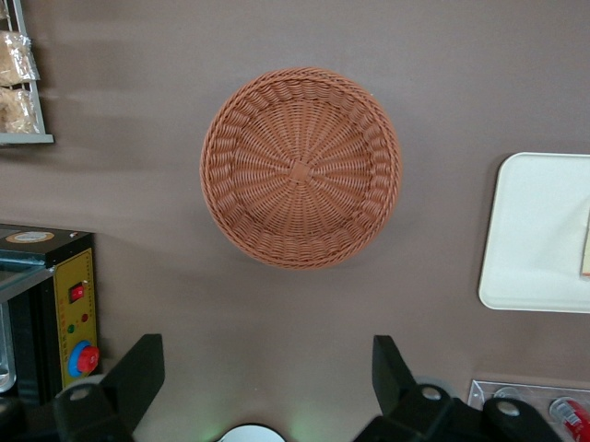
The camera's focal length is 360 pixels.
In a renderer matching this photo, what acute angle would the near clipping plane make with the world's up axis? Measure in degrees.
77

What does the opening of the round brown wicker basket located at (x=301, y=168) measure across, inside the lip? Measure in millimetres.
273

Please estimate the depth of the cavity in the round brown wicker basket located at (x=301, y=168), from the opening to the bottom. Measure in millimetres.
47

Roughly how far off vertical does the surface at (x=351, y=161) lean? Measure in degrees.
88

